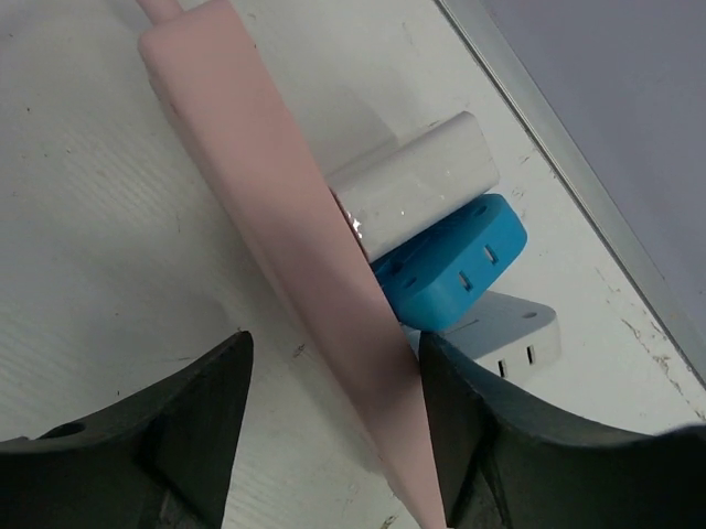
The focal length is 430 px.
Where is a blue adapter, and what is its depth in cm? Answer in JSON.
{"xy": [437, 274], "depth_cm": 13.2}
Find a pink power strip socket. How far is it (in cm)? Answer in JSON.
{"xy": [236, 127], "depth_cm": 11.4}
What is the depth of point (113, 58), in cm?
14.9
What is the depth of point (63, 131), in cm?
14.5
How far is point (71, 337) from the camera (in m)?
0.150
